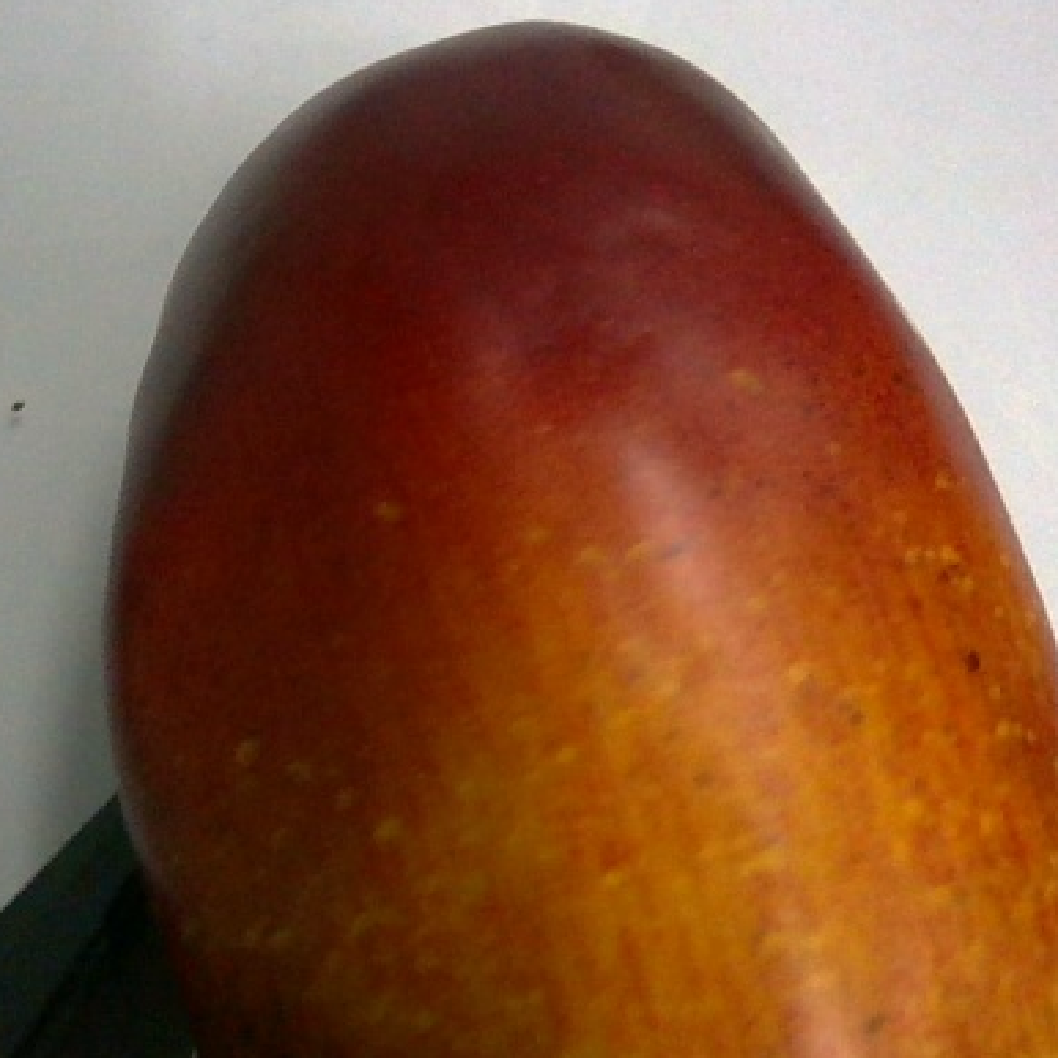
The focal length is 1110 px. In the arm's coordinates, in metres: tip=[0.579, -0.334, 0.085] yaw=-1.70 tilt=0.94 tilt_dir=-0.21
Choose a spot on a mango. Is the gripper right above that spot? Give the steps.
Mango: at (618, 623)
Where the gripper would land: (574, 728)
Offset right in the image ≈ -0.005 m, ignoring height (the point only appears right of the landing spot because of the viewpoint)
Offset up in the image ≈ -0.003 m
Image right, in the arm's axes = (cos(yaw), sin(yaw)) = (cos(-1.70), sin(-1.70)) = (-0.129, -0.992)
Image up, in the arm's axes = (-sin(yaw), cos(yaw)) = (0.992, -0.129)
Move = offset right × image right + offset up × image up = -0.005 × (-0.129, -0.992) + (-0.003) × (0.992, -0.129) = (-0.002, 0.005) m
Goal = tip + move = (0.579, -0.334) + (-0.002, 0.005) = (0.577, -0.329) m
Distance to move = √((-0.002)² + 0.005²) = 0.005 m
Lined up (within 0.02 m)? 0.005 < 0.02, so yes
